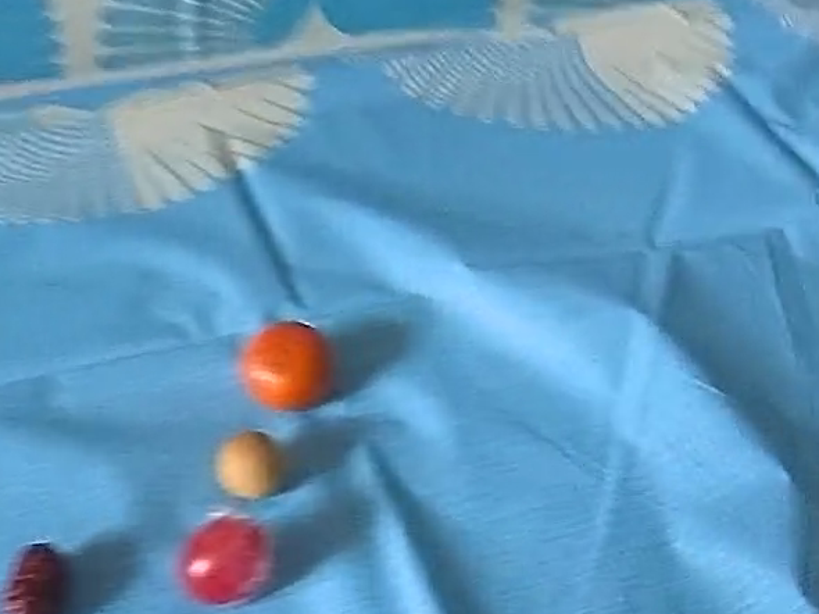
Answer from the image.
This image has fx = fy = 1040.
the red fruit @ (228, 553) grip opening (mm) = 31
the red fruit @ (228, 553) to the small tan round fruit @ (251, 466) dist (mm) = 44
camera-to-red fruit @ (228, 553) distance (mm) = 345
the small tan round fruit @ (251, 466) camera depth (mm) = 380
